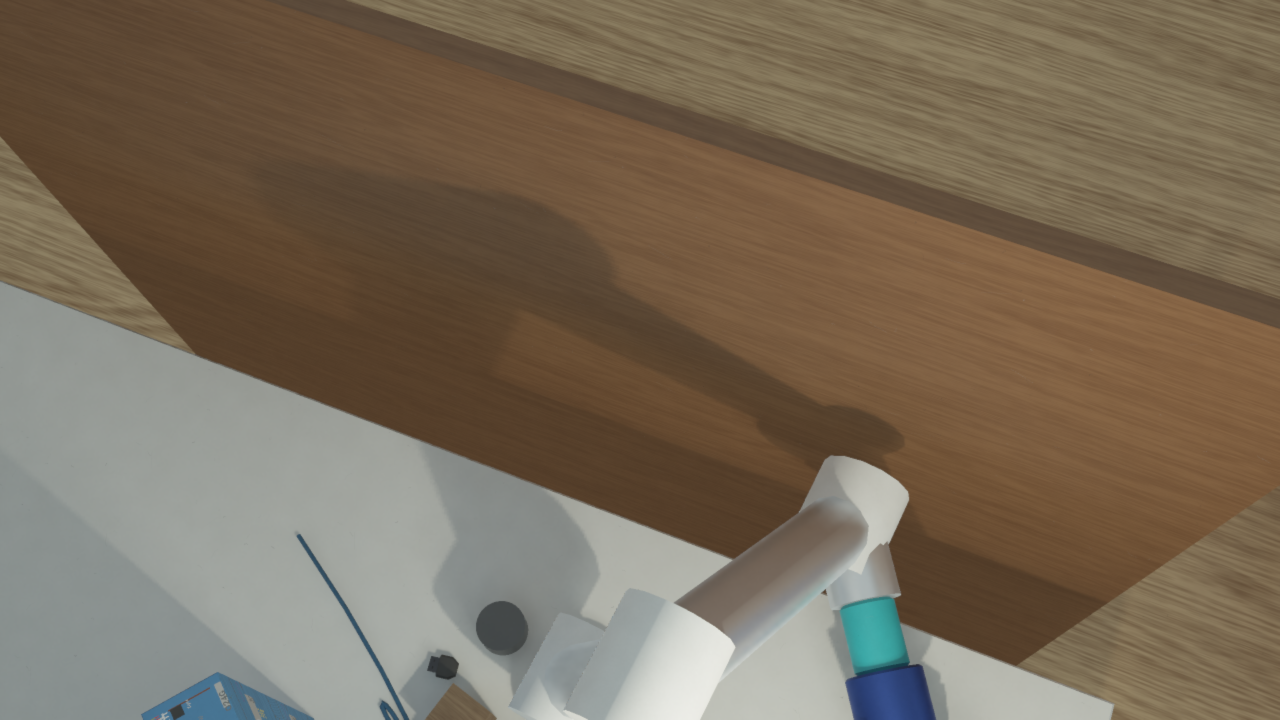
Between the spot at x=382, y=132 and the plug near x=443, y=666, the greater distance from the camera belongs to the plug near x=443, y=666.
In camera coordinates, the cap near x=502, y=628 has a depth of forty-seven inches.
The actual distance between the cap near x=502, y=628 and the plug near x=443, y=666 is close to three inches.
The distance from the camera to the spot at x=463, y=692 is forty-five inches.
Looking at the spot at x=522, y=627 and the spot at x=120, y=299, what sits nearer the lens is the spot at x=522, y=627.
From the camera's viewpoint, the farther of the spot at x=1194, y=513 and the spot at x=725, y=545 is the spot at x=725, y=545.
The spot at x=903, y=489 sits forty-four inches from the camera.
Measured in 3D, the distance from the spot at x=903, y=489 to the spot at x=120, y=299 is sixty inches.
